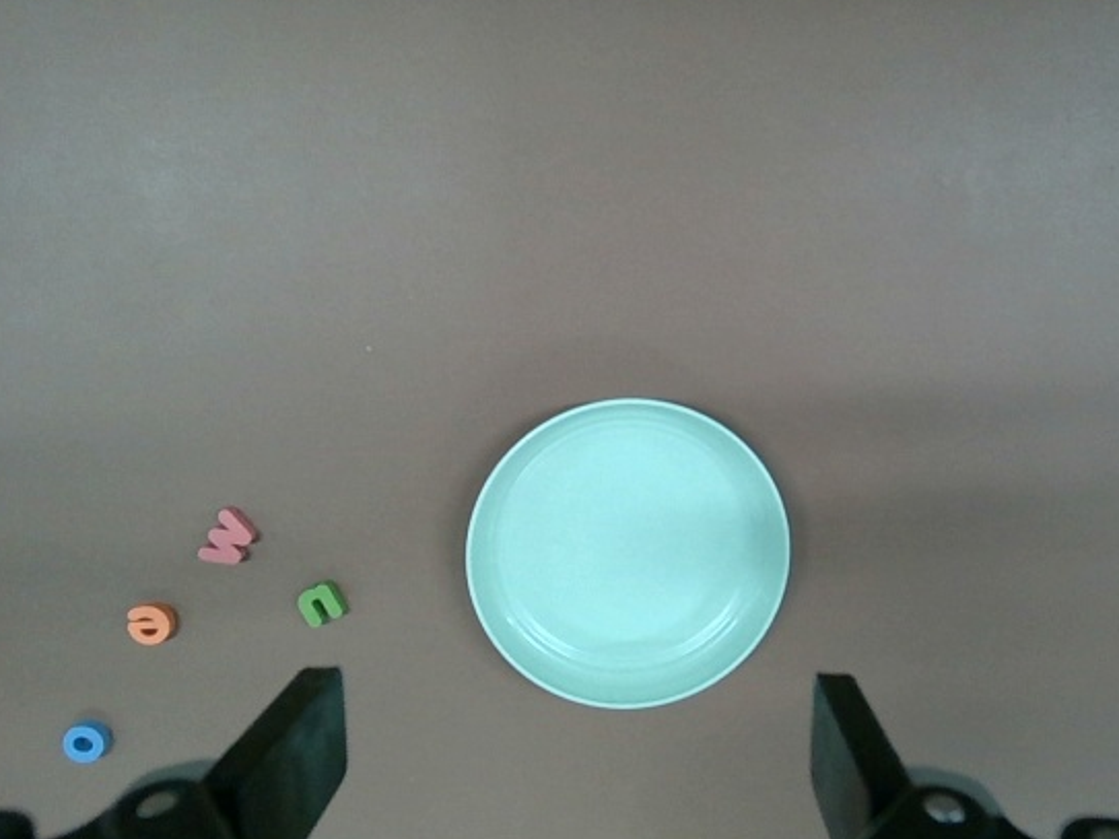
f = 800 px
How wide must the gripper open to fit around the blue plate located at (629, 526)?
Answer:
19.7cm
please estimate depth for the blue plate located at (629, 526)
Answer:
50.8cm
